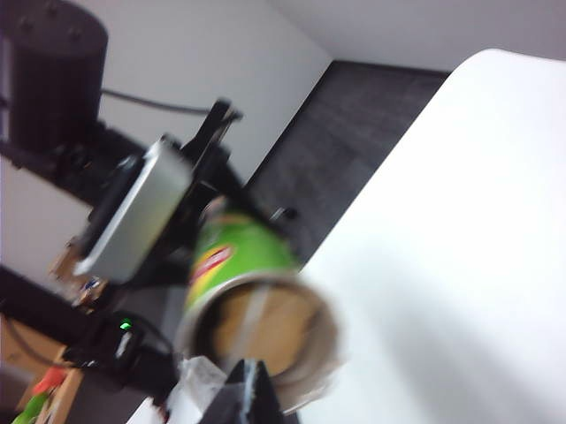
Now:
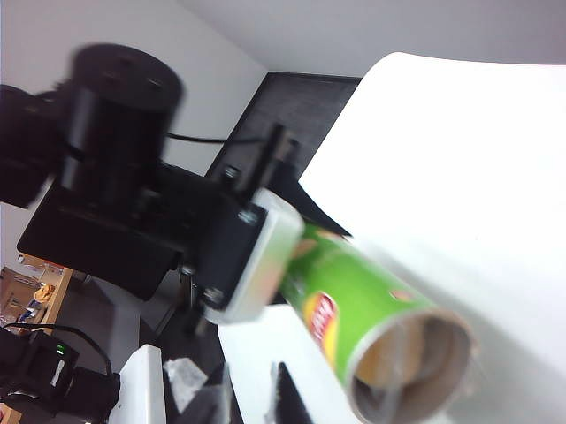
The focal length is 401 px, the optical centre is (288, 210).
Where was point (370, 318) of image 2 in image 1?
moved
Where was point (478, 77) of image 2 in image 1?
out of view
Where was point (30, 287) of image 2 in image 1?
hidden
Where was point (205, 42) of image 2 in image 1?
[273, 31]
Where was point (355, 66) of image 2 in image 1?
[427, 60]
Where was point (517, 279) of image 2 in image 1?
out of view
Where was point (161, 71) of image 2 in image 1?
moved
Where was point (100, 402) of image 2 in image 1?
[162, 380]
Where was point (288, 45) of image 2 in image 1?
[358, 36]
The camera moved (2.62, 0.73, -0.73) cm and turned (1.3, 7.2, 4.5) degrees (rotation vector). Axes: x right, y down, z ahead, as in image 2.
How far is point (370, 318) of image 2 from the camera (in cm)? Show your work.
Match in image 1: it moved, so can't triangulate
Depth by eye: about 19.9 cm
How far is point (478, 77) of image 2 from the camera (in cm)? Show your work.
Match in image 1: out of view, so can't triangulate
Depth by eye: about 39.6 cm
